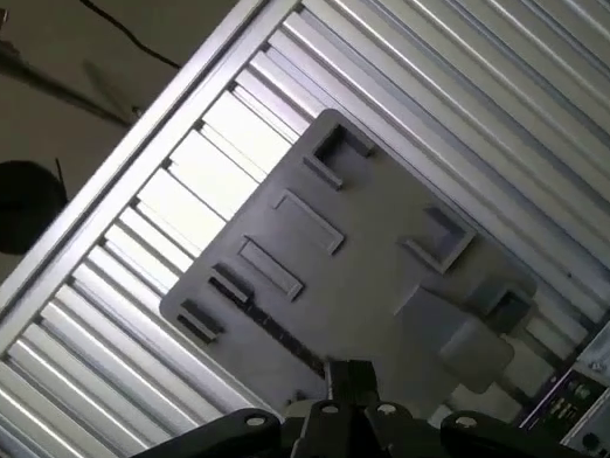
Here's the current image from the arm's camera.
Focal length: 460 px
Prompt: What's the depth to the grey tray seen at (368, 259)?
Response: Somewhere near 13.8 inches.

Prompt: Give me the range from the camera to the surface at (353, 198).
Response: It's roughly 13.8 inches from the lens.

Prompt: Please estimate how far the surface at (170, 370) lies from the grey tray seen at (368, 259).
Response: Roughly 7.0 inches.

